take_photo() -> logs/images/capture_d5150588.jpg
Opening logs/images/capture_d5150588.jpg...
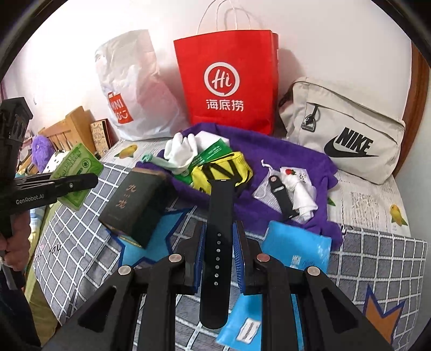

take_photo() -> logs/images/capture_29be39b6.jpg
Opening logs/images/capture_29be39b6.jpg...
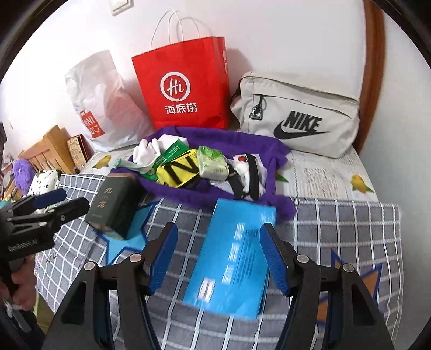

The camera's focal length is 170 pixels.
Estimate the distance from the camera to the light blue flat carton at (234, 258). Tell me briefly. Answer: I'd estimate 180 millimetres.
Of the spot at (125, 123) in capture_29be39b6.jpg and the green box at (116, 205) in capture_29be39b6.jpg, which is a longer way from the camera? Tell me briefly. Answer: The farther one is the spot at (125, 123) in capture_29be39b6.jpg.
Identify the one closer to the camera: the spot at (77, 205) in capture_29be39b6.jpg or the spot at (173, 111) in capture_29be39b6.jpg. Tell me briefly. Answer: The spot at (77, 205) in capture_29be39b6.jpg is closer.
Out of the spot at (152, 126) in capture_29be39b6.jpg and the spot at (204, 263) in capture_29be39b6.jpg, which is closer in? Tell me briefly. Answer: It's the spot at (204, 263) in capture_29be39b6.jpg.
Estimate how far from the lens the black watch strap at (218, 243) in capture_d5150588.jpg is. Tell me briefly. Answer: 115 millimetres, roughly.
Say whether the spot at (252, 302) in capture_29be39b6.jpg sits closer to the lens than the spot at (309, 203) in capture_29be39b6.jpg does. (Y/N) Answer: Y.
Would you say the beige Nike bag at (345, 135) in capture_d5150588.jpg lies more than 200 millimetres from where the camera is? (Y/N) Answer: Y.
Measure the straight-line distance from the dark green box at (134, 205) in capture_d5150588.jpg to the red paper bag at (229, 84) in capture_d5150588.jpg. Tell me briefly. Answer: Around 311 millimetres, point to point.
